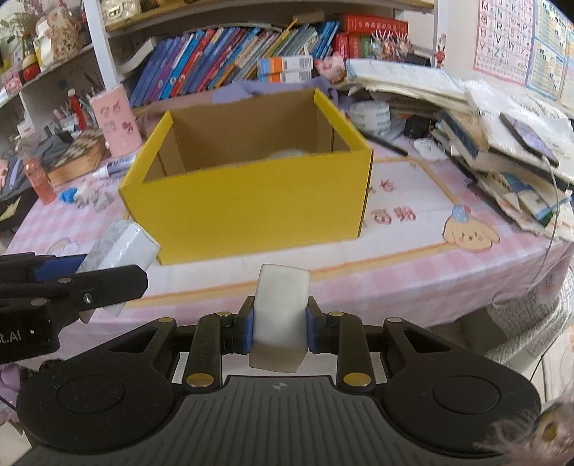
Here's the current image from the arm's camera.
<question>does the camera sit more than 70 centimetres from the spot at pixel (164, 273)</question>
<answer>nope</answer>
<question>What's the range from the camera to the spot at pixel (339, 330)?</question>
<answer>9.7 centimetres from the camera.</answer>
<question>camera to the spot at pixel (418, 96) longer than camera to the spot at pixel (318, 42)?</question>
<answer>nope</answer>
<question>Give me the difference in range between the spot at pixel (470, 99) and the spot at pixel (428, 280), the first being farther.</question>
<answer>That's about 9.1 centimetres.</answer>
<question>Please verify whether the lens is less than 43 centimetres from the spot at pixel (341, 233).</question>
<answer>yep</answer>
<question>Can you estimate how far the spot at pixel (428, 280) is from the spot at pixel (164, 273)?</question>
<answer>My estimate is 30.9 centimetres.</answer>
